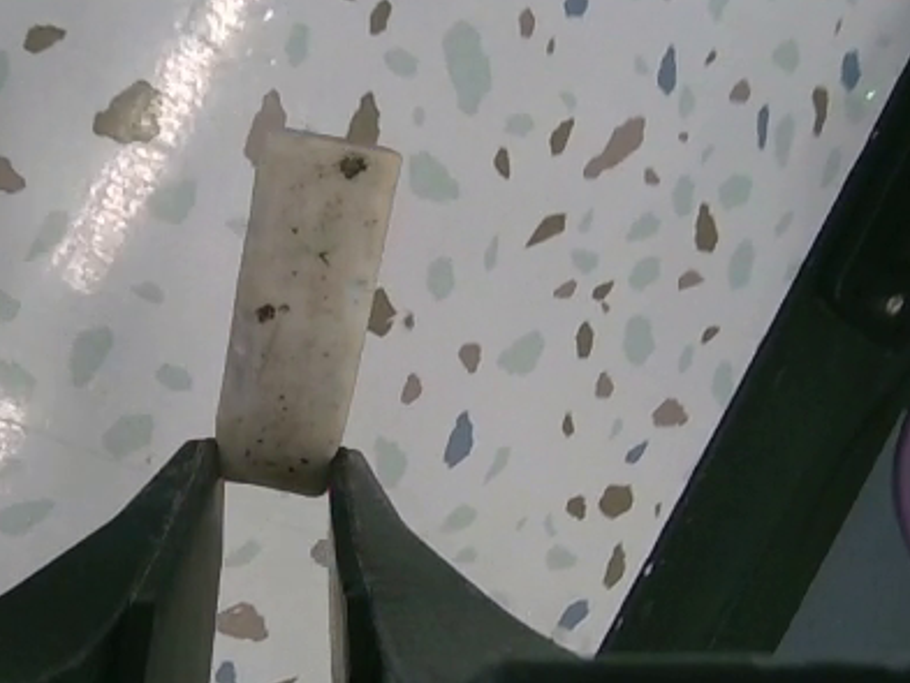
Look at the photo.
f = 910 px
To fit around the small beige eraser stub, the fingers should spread 20 mm.
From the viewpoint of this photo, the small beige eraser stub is 133 mm away.
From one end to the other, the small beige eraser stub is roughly 54 mm.
